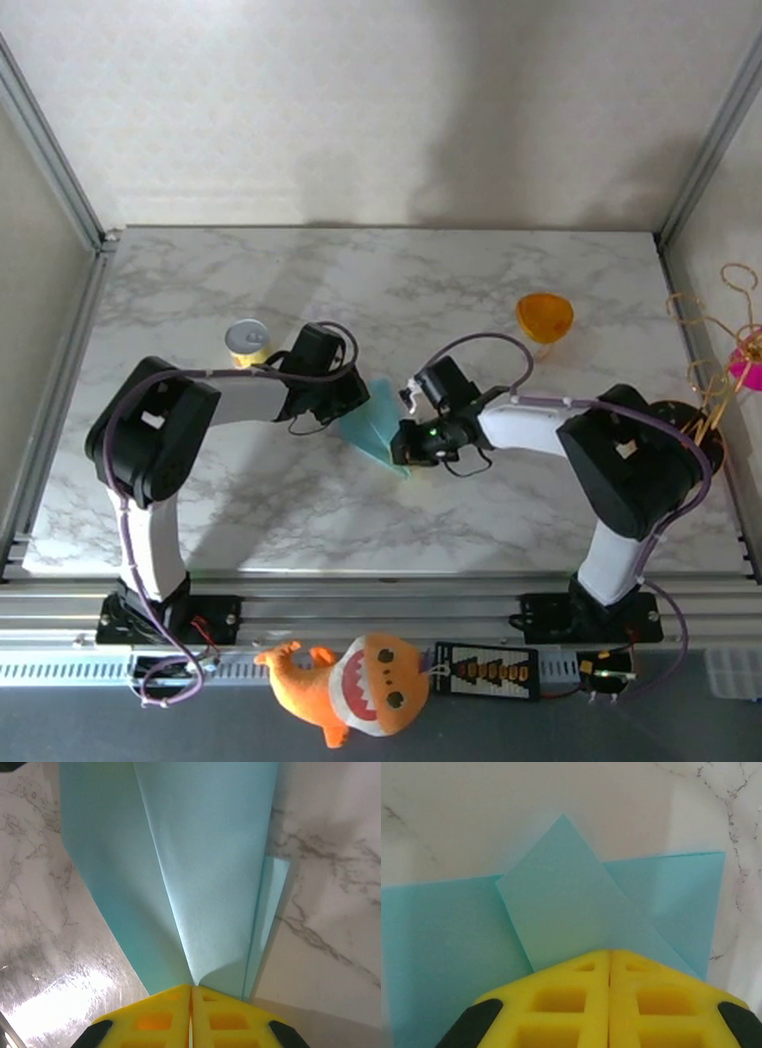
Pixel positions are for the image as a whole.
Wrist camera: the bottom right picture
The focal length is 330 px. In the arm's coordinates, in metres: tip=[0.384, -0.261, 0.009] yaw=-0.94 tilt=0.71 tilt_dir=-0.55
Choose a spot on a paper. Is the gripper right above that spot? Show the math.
Paper: at (565, 899)
Going straight down, the gripper lands at: (609, 966)
Offset right in the image ≈ -0.015 m
Offset up in the image ≈ 0.024 m
Image right, in the arm's axes = (cos(yaw), sin(yaw)) = (cos(-0.94), sin(-0.94)) = (0.590, -0.808)
Image up, in the arm's axes = (-sin(yaw), cos(yaw)) = (0.808, 0.590)
Move = offset right · image right + offset up · image up = -0.015 · (0.590, -0.808) + 0.024 · (0.808, 0.590) = (0.011, 0.026) m
New position = tip + move = (0.384, -0.261) + (0.011, 0.026) = (0.395, -0.235) m
Length of the move = √(0.011² + 0.026²) = 0.028 m
Lined up (within 0.02 m)? 0.028 ≥ 0.02, so no
